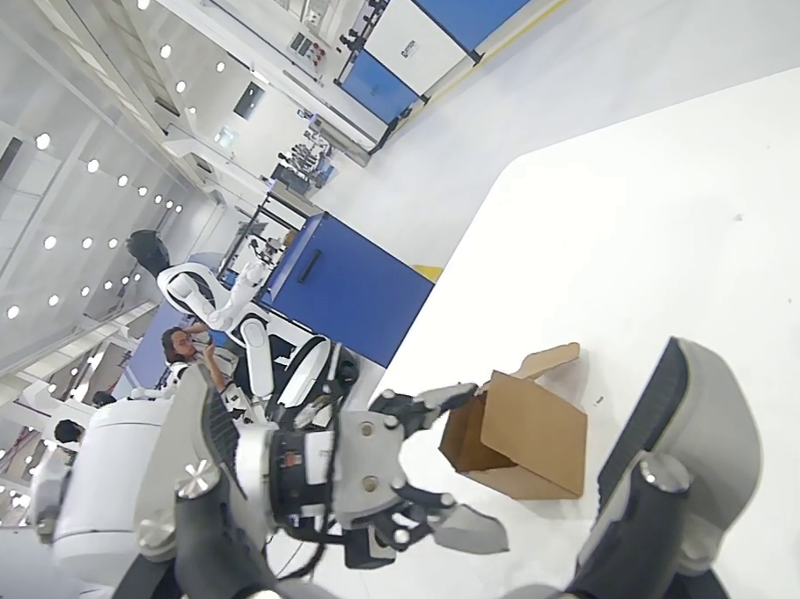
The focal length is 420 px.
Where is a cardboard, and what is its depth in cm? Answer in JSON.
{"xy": [517, 438], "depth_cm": 35.4}
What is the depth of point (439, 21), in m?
4.004
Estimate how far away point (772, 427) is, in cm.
28.4
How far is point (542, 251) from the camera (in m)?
0.598
